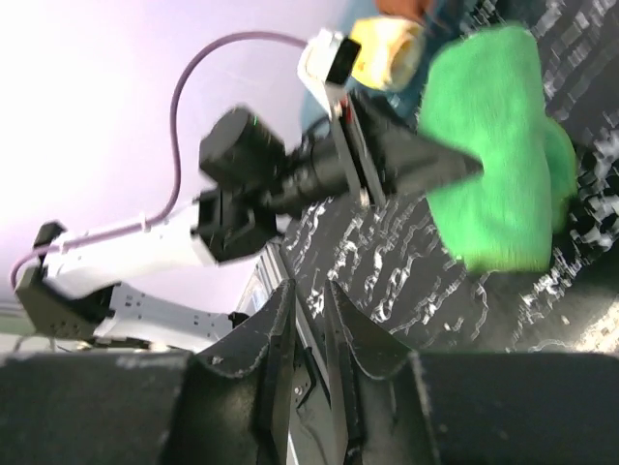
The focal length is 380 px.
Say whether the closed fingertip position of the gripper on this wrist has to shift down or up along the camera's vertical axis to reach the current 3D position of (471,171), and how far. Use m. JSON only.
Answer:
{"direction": "up", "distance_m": 0.067}

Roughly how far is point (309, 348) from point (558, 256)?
0.431m

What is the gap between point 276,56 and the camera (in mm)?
701

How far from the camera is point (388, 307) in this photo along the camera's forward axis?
0.517 metres

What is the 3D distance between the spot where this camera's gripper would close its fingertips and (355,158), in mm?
191

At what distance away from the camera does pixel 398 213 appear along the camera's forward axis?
1.785 feet

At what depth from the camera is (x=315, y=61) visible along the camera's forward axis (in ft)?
1.053

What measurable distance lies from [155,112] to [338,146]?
0.516 m

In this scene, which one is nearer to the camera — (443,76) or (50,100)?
(443,76)

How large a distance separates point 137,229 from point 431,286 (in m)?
0.345

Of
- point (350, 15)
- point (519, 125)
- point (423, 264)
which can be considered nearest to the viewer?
point (519, 125)

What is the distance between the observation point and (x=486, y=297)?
393 mm

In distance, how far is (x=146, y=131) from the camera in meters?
0.710

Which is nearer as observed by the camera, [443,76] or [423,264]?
[443,76]

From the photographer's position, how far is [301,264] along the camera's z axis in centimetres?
76.2

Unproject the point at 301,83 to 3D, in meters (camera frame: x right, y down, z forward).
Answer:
(-0.024, -0.299, 0.739)

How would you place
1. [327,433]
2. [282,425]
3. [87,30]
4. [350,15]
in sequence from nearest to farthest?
[282,425]
[327,433]
[87,30]
[350,15]

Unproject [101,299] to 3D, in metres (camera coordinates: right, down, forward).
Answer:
(-0.266, 0.079, 0.471)

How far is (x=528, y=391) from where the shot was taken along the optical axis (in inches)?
1.24

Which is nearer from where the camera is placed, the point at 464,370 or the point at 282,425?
the point at 464,370

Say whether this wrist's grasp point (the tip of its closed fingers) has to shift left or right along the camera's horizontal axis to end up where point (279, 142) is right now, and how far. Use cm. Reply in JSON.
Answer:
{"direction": "left", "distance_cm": 2.9}

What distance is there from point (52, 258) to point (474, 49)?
45.0 cm

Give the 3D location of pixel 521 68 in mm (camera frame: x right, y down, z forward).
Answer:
(142, -115, 255)

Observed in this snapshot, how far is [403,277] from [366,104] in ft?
0.882

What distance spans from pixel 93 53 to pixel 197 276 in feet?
1.700

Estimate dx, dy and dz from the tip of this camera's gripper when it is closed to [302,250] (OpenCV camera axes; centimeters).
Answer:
(-2.1, 0.9, 62.3)

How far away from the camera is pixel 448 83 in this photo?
0.292 m
